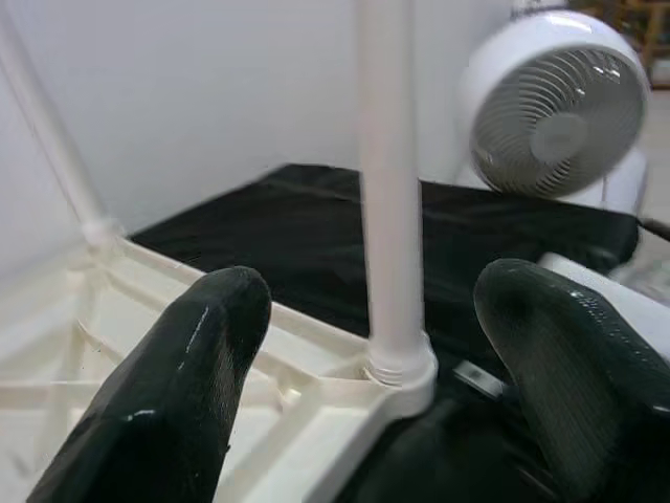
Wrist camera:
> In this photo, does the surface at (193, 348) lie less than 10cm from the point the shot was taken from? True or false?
true
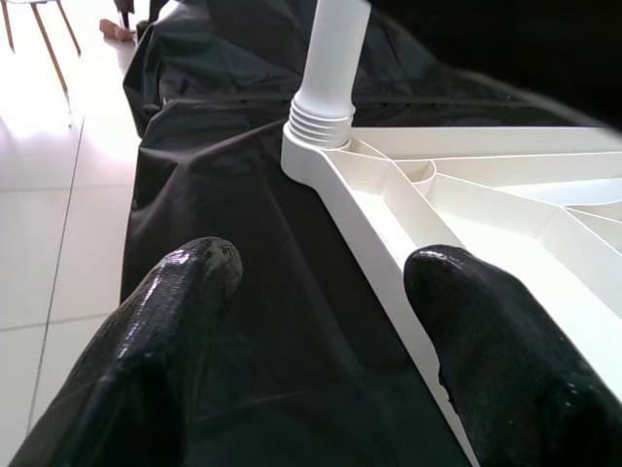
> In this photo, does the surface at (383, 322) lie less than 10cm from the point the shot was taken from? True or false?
false
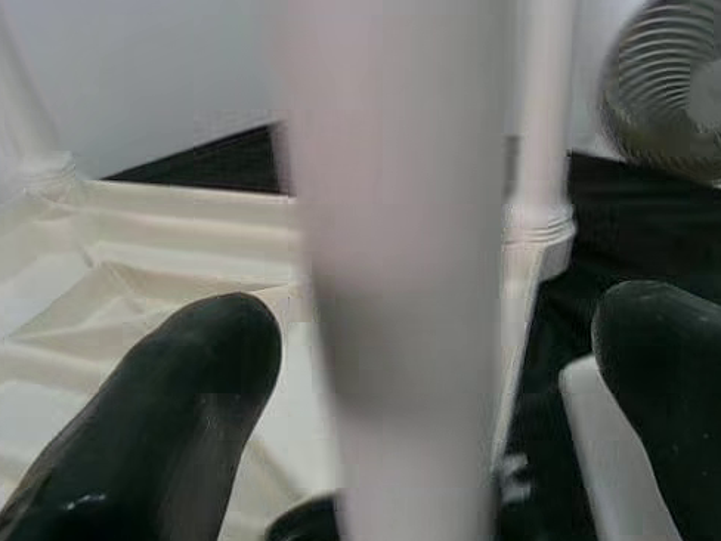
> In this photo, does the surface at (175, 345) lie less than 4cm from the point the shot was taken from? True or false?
false
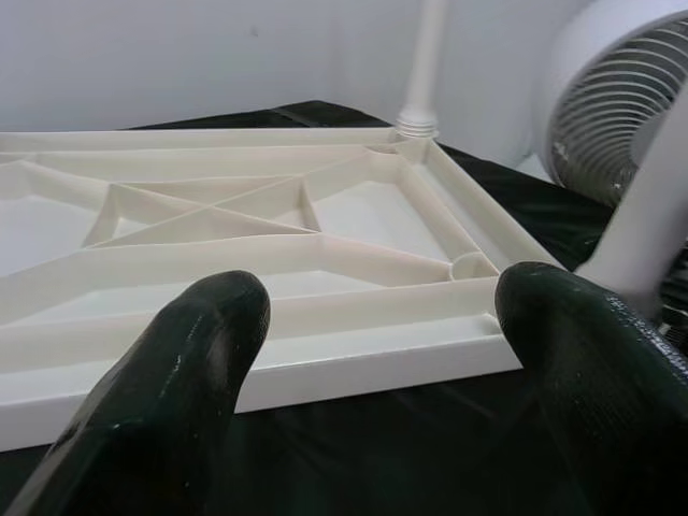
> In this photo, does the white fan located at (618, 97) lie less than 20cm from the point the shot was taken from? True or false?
false
